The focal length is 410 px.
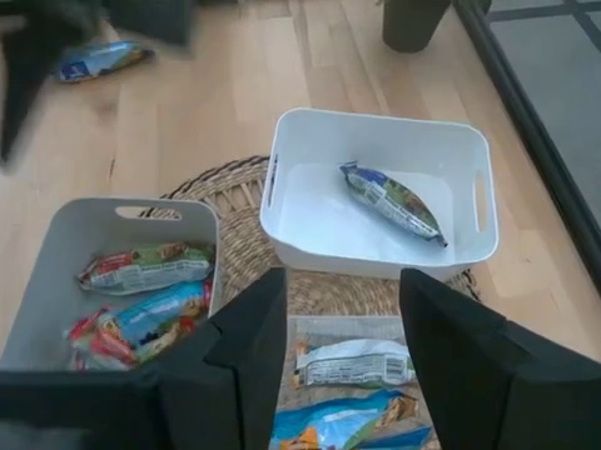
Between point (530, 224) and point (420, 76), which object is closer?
point (530, 224)

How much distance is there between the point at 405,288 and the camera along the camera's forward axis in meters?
0.103

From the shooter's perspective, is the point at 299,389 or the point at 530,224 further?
the point at 530,224

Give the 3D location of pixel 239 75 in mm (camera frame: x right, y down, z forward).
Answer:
(-79, -195, 531)

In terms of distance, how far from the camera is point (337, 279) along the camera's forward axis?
0.401 m

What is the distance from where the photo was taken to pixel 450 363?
78mm

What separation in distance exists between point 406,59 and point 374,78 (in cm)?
6.0

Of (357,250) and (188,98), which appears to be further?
(188,98)

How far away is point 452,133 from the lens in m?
0.388

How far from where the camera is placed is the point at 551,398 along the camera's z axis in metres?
0.050

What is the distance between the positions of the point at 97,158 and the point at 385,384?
39.2 centimetres

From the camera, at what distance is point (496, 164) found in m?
0.473

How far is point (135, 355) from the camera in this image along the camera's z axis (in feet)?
1.091

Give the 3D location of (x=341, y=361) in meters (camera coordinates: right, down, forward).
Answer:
(0.034, 0.113, 0.335)

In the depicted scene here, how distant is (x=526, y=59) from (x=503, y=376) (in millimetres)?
2295

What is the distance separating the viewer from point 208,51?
0.552m

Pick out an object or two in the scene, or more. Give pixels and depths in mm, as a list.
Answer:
- woven mat (342,290): 396 mm

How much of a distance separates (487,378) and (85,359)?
355 millimetres
